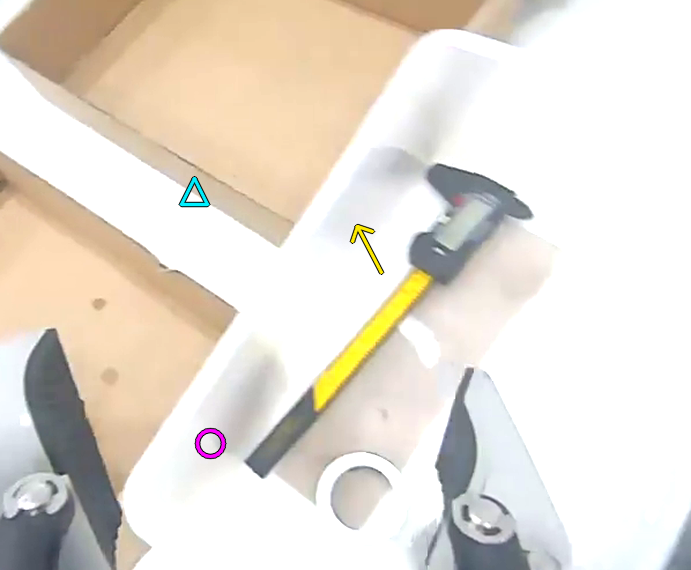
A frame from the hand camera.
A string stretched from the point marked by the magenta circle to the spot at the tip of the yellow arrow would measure 6.2 in.
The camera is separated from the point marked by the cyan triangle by 15.8 in.
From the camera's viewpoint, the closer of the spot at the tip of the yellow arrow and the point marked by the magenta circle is the point marked by the magenta circle.
